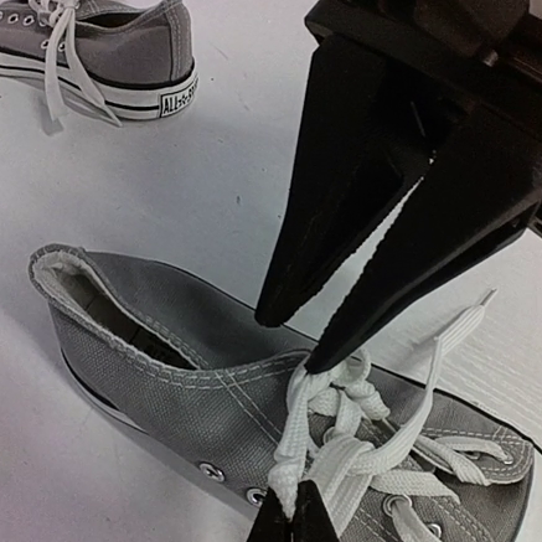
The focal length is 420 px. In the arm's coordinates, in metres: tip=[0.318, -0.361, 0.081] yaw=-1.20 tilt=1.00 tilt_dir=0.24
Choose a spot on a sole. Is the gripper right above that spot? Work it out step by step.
Sole: at (160, 102)
Where the gripper would land: (263, 500)
Error right in the image ≈ -0.075 m
Error up in the image ≈ 0.210 m
Image right, in the arm's axes = (cos(yaw), sin(yaw)) = (cos(-1.20), sin(-1.20)) = (0.362, -0.932)
Image up, in the arm's axes = (-sin(yaw), cos(yaw)) = (0.932, 0.362)
Move = error right × image right + error up × image up = -0.075 × (0.362, -0.932) + 0.210 × (0.932, 0.362) = (0.169, 0.146) m
New position = tip + move = (0.318, -0.361) + (0.169, 0.146) = (0.487, -0.215) m
Length of the move = √(0.169² + 0.146²) = 0.223 m
Lined up (within 0.02 m)? 0.223 ≥ 0.02, so no
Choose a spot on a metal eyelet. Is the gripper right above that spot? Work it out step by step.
Metal eyelet: at (210, 470)
Where the gripper would land: (263, 500)
Error right in the image ≈ -0.021 m
Error up in the image ≈ 0.008 m
Image right, in the arm's axes = (cos(yaw), sin(yaw)) = (cos(-1.20), sin(-1.20)) = (0.362, -0.932)
Image up, in the arm's axes = (-sin(yaw), cos(yaw)) = (0.932, 0.362)
Move = error right × image right + error up × image up = -0.021 × (0.362, -0.932) + 0.008 × (0.932, 0.362) = (0.000, 0.022) m
New position = tip + move = (0.318, -0.361) + (0.000, 0.022) = (0.318, -0.339) m
Length of the move = √(0.000² + 0.022²) = 0.022 m
Lined up (within 0.02 m)? 0.022 ≥ 0.02, so no
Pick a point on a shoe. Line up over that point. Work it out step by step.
Shoe: at (113, 52)
Where the gripper would land: (263, 500)
Error right in the image ≈ -0.105 m
Error up in the image ≈ 0.219 m
Image right, in the arm's axes = (cos(yaw), sin(yaw)) = (cos(-1.20), sin(-1.20)) = (0.362, -0.932)
Image up, in the arm's axes = (-sin(yaw), cos(yaw)) = (0.932, 0.362)
Move = error right × image right + error up × image up = -0.105 × (0.362, -0.932) + 0.219 × (0.932, 0.362) = (0.166, 0.177) m
New position = tip + move = (0.318, -0.361) + (0.166, 0.177) = (0.484, -0.184) m
Length of the move = √(0.166² + 0.177²) = 0.243 m
Lined up to begin with (within 0.02 m)? 0.243 ≥ 0.02, so no
